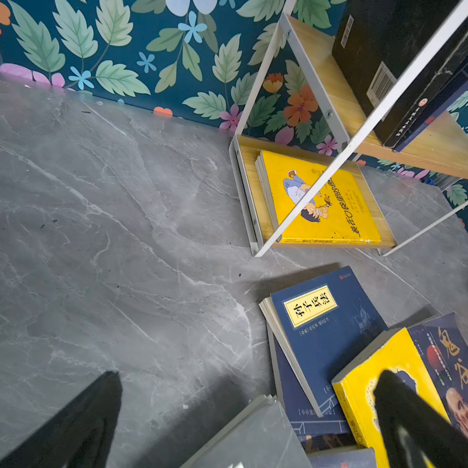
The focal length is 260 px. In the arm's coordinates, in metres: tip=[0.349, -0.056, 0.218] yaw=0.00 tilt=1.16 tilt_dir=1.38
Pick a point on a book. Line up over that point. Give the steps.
Book: at (323, 319)
Going straight down, the gripper lands at: (160, 428)
Error right in the picture ~ 0.182 m
Error up in the picture ~ 0.111 m
Picture right, in the arm's axes = (cos(yaw), sin(yaw)) = (cos(0.00), sin(0.00)) = (1.000, 0.000)
Picture up, in the arm's axes = (-sin(yaw), cos(yaw)) = (0.000, 1.000)
Move = error right * picture right + error up * picture up = 0.182 * (1.000, 0.000) + 0.111 * (0.000, 1.000) = (0.182, 0.111) m
New position = tip + move = (0.349, -0.056) + (0.182, 0.111) = (0.531, 0.055) m
Length of the move = sqrt(0.182**2 + 0.111**2) = 0.213 m
Lined up before moving (within 0.02 m)? 0.213 >= 0.02, so no
